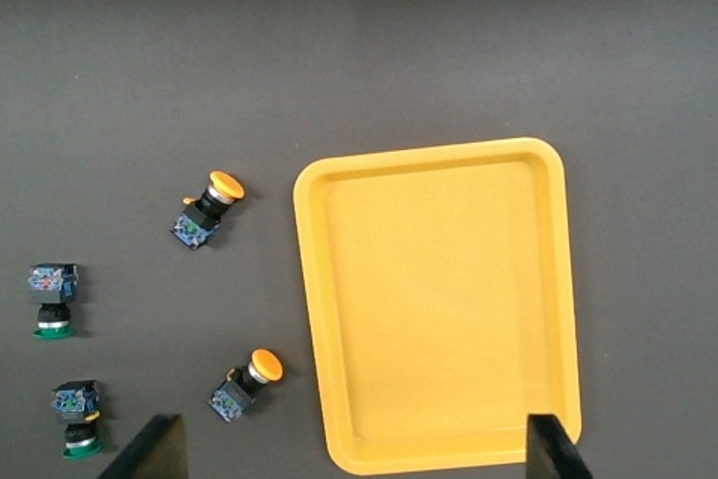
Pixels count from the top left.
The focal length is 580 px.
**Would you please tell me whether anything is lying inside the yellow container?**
No, it's empty.

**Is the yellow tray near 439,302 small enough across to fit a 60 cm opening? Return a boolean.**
true

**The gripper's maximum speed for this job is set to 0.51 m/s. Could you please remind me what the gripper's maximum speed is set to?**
0.51 m/s

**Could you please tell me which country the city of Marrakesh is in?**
Marrakesh is in Morocco.

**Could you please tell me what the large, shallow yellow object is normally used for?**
Holding or carrying items

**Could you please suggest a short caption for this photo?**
Push buttons beside a yellow tray

